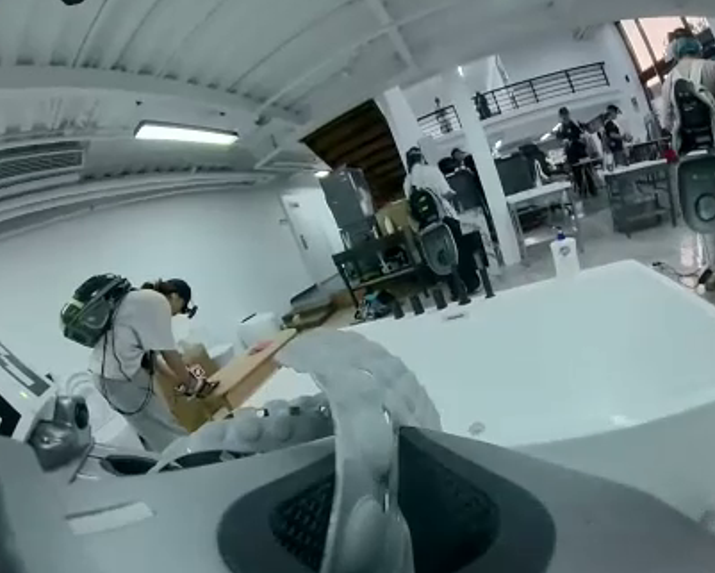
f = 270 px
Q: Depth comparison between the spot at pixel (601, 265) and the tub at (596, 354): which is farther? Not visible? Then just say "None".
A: The spot at pixel (601, 265)
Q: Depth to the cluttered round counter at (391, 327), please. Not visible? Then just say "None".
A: None
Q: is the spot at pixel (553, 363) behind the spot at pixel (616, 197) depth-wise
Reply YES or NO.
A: NO
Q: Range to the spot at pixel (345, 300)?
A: 3.9 m
